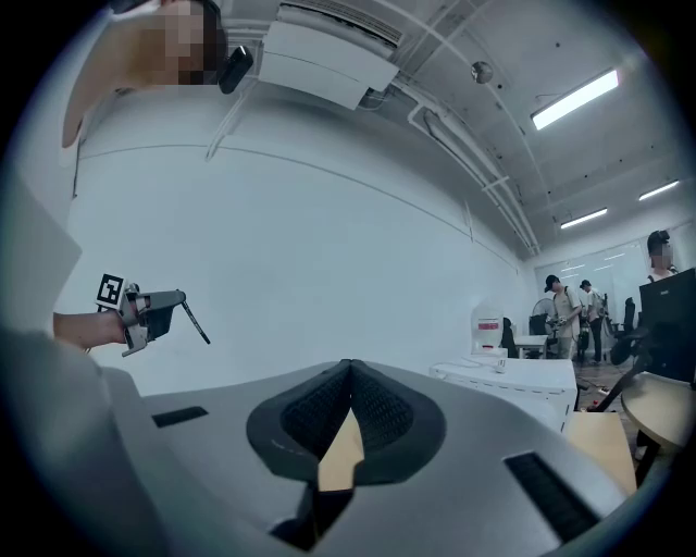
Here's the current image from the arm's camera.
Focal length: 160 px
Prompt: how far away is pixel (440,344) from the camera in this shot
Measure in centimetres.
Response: It's roughly 118.0 centimetres from the lens.

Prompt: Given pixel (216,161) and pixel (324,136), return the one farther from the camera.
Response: Looks like pixel (324,136).

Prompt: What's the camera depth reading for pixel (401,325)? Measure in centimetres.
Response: It's about 102.9 centimetres away.

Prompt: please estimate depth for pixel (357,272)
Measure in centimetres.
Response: It's about 95.3 centimetres away.

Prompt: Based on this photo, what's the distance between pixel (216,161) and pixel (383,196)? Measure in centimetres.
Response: Around 115.8 centimetres.

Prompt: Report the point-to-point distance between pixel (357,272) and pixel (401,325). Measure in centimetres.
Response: I get 46.1 centimetres.

